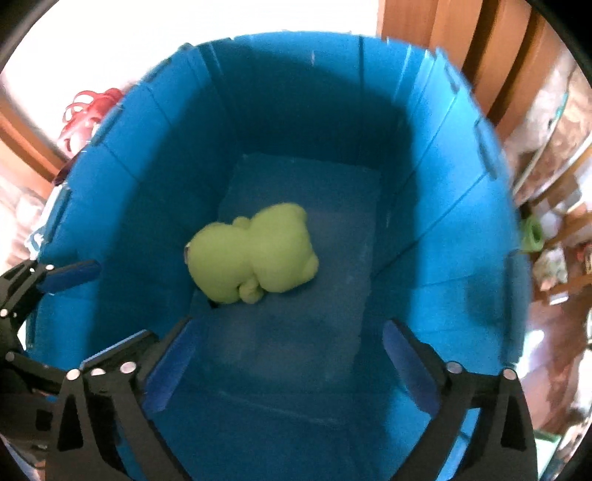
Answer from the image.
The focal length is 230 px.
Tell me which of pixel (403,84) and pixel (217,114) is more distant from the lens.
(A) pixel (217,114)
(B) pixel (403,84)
(A) pixel (217,114)
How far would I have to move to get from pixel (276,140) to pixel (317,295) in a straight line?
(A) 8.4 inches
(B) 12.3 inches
(B) 12.3 inches
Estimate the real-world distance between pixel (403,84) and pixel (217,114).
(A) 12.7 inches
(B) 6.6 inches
(A) 12.7 inches
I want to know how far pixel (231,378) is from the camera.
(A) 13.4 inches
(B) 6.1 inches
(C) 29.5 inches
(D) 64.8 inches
(A) 13.4 inches
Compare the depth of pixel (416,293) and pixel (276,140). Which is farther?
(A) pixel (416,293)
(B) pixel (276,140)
(B) pixel (276,140)
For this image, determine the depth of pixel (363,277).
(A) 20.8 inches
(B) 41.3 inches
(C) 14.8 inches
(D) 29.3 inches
(C) 14.8 inches
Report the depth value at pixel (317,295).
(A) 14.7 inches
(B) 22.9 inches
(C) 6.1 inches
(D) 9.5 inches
(A) 14.7 inches
